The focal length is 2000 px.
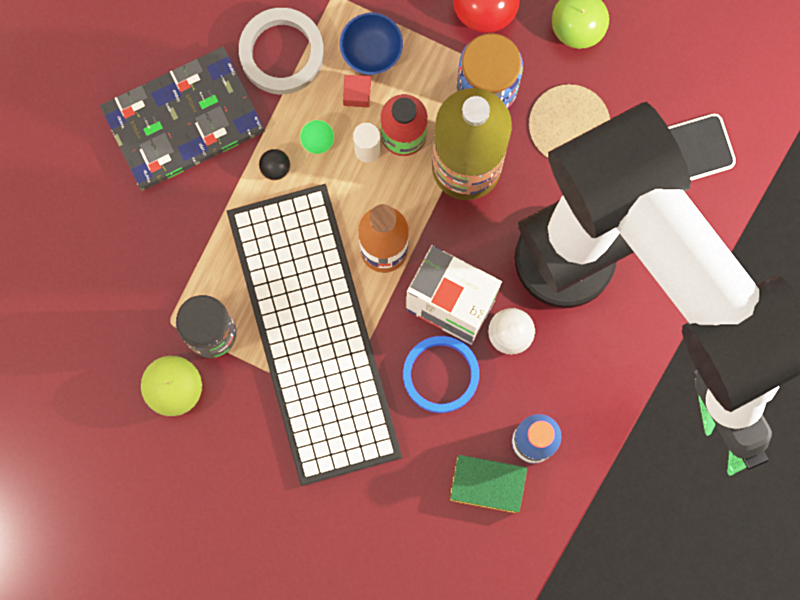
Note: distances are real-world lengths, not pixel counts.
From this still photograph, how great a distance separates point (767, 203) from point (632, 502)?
557 millimetres

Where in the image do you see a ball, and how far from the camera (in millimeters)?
(274, 164), 2488 millimeters

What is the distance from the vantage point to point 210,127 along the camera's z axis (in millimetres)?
2514

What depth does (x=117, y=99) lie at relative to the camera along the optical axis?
251.9cm

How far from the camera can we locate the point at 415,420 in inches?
97.82

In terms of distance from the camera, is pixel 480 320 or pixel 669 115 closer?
pixel 480 320

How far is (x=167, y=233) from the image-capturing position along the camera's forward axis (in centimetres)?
251.6

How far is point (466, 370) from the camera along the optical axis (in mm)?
2493

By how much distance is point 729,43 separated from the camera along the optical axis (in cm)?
255.0

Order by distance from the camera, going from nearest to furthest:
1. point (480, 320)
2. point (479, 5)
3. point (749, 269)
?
point (480, 320) < point (479, 5) < point (749, 269)

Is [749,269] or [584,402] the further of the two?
[749,269]

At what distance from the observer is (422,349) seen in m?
2.472

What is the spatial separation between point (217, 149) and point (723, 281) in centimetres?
83.1

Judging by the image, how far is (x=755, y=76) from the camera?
2.544 m

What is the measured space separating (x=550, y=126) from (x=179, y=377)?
566mm

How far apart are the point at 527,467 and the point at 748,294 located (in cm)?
63.3

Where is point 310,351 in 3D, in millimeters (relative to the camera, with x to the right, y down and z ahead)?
(-111, 64, 2479)

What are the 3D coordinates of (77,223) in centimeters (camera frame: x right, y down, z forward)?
(-40.7, -9.6, 251.8)
